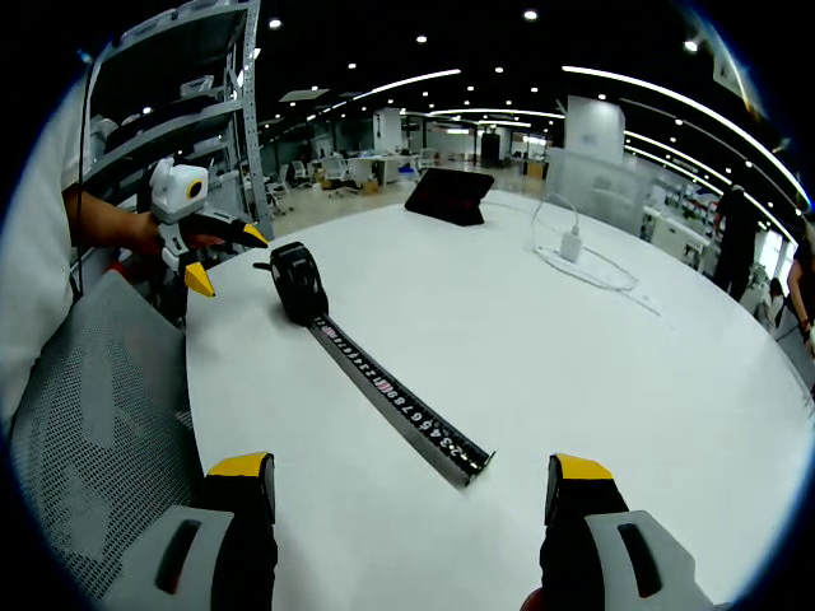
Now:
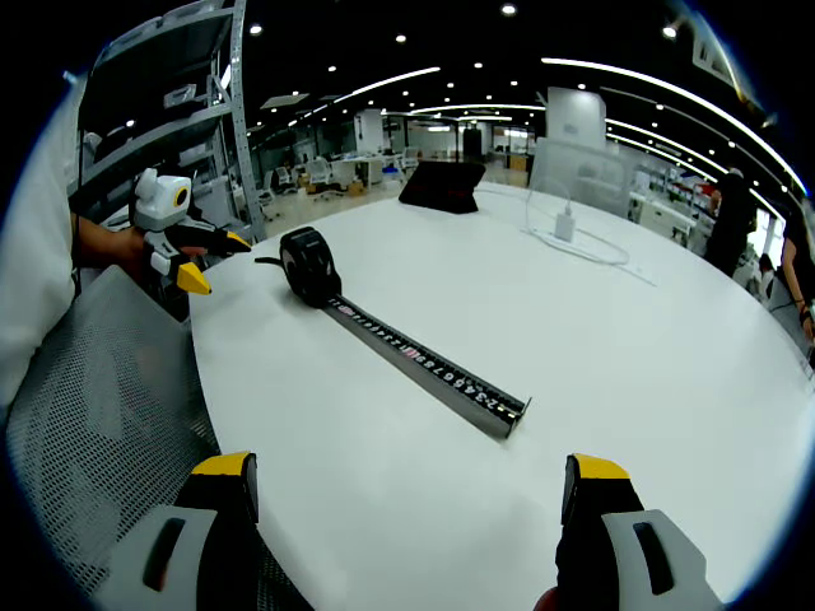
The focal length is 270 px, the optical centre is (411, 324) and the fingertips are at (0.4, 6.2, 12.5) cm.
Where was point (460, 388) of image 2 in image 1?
[426, 431]
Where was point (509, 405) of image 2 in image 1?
[473, 454]
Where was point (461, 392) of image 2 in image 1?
[426, 436]
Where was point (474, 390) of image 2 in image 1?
[440, 434]
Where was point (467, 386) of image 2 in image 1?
[434, 429]
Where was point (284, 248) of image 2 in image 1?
[273, 263]
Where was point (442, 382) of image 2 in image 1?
[409, 422]
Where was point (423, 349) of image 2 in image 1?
[396, 383]
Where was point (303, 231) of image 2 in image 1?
[292, 246]
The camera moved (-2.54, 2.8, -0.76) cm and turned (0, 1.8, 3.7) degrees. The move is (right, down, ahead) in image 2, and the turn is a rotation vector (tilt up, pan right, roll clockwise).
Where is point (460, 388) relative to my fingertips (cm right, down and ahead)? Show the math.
In image 1: (426, 431)
Lens distortion: too large to triangulate
Estimated depth ≈ 18.7 cm
Right of the camera ≈ 3.5 cm
Down from the camera ≈ 4.6 cm
From the fingertips = (right, down, depth) − fingertips = (3.5, 4.6, 18.7) − (0.4, 6.2, 12.5) = (3.1, -1.6, 6.2) cm
Between the fingers? no
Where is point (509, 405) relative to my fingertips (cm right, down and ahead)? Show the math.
In image 1: (473, 454)
Lens distortion: too large to triangulate
Estimated depth ≈ 16.7 cm
Right of the camera ≈ 6.6 cm
Down from the camera ≈ 5.5 cm
From the fingertips = (right, down, depth) − fingertips = (6.6, 5.5, 16.7) − (0.4, 6.2, 12.5) = (6.2, -0.7, 4.2) cm
Between the fingers? no
